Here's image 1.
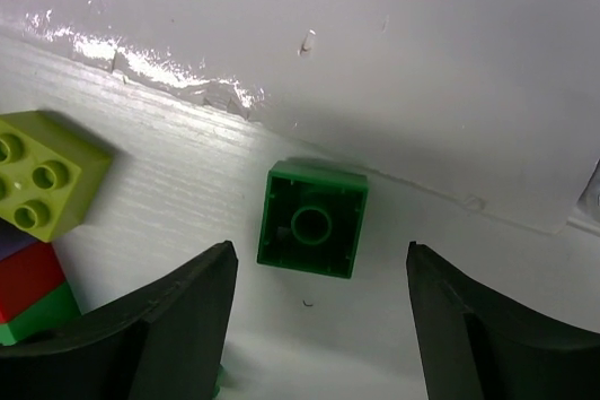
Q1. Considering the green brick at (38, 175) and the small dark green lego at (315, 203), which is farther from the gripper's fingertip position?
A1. green brick

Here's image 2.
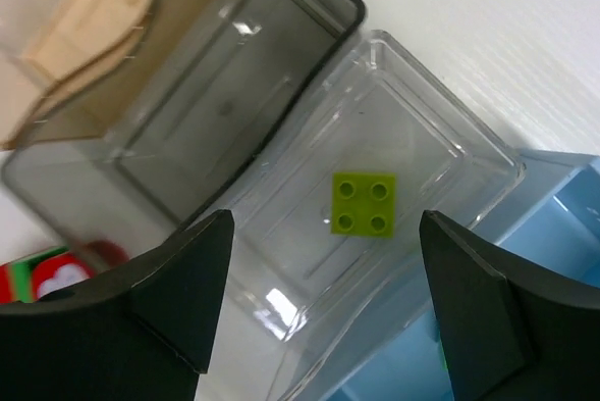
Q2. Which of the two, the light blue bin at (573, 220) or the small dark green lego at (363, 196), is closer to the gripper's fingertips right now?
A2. small dark green lego

